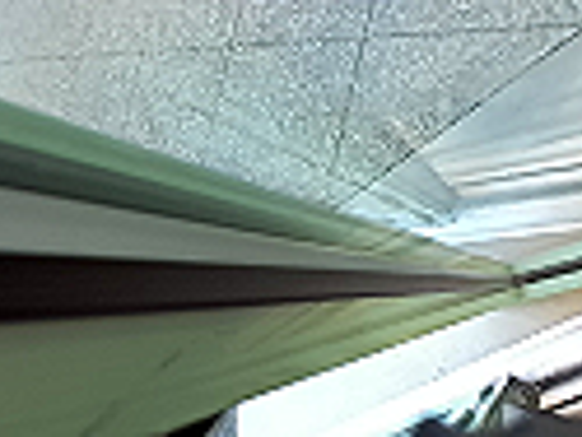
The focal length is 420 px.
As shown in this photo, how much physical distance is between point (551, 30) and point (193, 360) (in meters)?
1.038

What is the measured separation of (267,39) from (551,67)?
2.563 ft

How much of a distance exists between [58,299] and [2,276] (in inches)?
0.65

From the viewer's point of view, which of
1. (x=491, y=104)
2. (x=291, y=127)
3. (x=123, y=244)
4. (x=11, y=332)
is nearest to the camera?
(x=11, y=332)

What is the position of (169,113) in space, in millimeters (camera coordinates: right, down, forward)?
(-430, -374, 1514)

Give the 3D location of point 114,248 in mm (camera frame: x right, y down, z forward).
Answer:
(-60, 10, 144)

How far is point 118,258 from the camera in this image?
5.65 inches

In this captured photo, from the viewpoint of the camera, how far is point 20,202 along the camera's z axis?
0.434 ft

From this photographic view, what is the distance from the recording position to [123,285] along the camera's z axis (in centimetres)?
14.3

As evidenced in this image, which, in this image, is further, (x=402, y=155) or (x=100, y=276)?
(x=402, y=155)

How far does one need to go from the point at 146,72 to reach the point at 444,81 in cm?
107.7

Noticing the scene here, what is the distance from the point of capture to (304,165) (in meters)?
1.267

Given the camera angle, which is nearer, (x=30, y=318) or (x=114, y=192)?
(x=30, y=318)

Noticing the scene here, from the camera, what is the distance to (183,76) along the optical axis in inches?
57.71

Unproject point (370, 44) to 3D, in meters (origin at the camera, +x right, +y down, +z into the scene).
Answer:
(0.210, -0.464, 1.100)

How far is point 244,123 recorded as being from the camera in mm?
1360

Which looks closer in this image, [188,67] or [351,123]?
[351,123]

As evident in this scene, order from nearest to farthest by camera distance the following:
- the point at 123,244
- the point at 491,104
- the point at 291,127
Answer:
the point at 123,244 → the point at 491,104 → the point at 291,127

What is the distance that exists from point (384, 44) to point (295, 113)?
316mm

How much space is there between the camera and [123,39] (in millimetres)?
1632

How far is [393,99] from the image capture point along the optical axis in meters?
1.077

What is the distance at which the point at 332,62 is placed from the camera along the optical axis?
1.166 meters
